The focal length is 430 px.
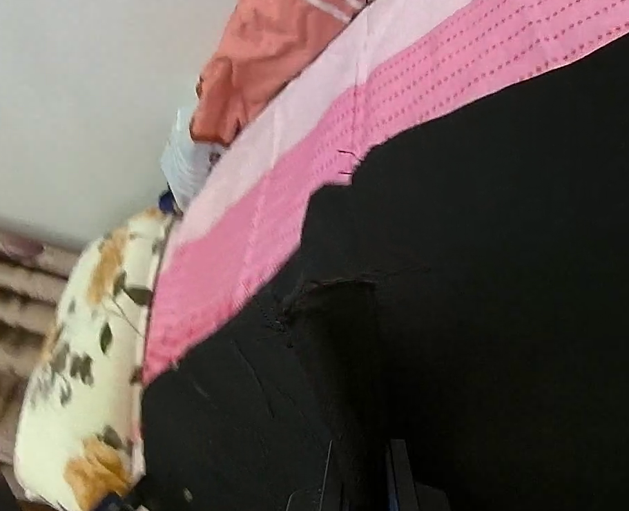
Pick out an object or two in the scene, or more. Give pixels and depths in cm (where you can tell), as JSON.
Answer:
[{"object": "frayed leg hem", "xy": [339, 345]}, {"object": "pants", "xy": [608, 290], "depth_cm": 10.2}]

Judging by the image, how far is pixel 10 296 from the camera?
0.96 m

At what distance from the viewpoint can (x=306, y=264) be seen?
0.817 ft

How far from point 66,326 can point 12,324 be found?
32.5 cm

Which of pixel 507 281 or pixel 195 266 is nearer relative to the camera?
pixel 507 281

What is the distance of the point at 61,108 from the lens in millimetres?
730

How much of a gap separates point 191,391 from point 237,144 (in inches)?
15.20

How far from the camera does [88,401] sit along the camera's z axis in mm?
653

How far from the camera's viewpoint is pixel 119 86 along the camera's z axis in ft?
2.31

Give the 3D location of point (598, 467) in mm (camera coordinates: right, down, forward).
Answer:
(74, 52, 83)

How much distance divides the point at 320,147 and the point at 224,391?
0.21 meters

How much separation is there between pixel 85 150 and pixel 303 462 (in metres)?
0.88

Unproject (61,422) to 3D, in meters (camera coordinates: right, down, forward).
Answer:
(-0.496, 0.284, 0.667)

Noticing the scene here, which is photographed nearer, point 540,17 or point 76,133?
point 540,17

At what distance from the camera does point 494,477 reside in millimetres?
104

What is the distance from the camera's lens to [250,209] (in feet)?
1.50

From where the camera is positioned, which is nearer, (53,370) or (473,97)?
(473,97)

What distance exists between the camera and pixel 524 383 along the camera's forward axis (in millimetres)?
110
